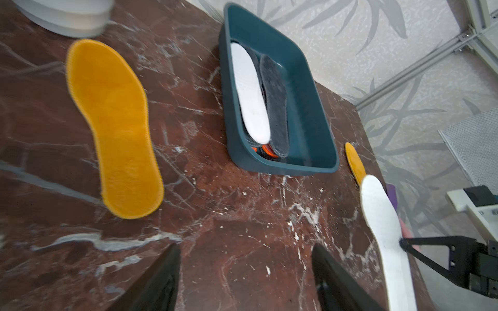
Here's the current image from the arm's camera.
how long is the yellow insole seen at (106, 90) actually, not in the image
9.5 inches
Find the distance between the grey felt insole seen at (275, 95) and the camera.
15.0 inches
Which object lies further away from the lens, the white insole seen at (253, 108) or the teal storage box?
The teal storage box
